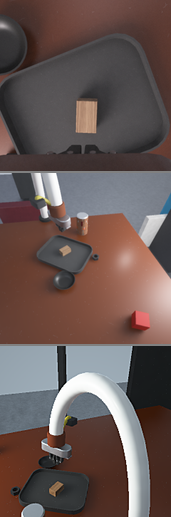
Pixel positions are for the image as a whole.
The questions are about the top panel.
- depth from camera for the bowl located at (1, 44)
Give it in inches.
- 11.1 in
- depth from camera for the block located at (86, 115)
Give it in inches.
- 10.2 in
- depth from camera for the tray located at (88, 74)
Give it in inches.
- 11.0 in
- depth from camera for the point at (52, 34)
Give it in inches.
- 11.0 in
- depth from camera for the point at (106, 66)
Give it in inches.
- 10.8 in
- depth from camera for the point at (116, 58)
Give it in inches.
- 10.8 in
